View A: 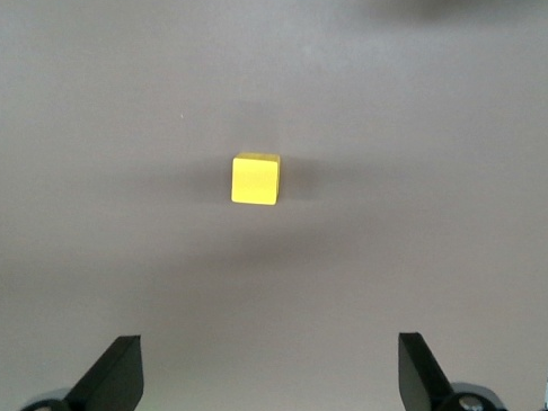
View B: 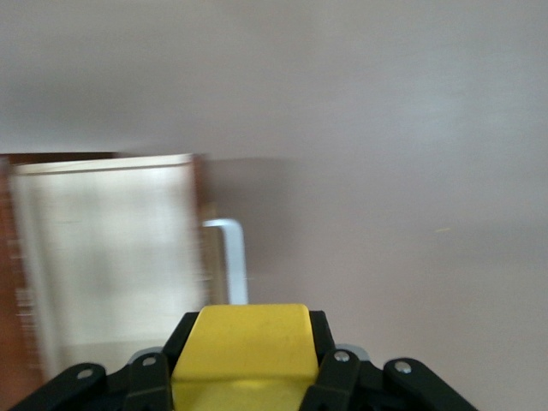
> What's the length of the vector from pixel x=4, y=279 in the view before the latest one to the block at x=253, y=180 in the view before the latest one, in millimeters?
366
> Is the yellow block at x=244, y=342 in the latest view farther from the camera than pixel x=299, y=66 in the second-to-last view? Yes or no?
no
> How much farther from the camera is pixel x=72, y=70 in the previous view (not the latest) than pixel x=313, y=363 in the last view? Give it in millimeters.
400
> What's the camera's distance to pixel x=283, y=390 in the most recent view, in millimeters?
108
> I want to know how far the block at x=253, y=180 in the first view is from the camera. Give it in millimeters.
480
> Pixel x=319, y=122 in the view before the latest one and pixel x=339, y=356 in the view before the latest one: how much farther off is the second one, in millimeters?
79
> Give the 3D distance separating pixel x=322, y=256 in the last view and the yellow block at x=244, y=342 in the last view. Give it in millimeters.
424
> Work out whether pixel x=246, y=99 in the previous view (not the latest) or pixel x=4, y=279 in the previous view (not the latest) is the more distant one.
pixel x=4, y=279 in the previous view (not the latest)
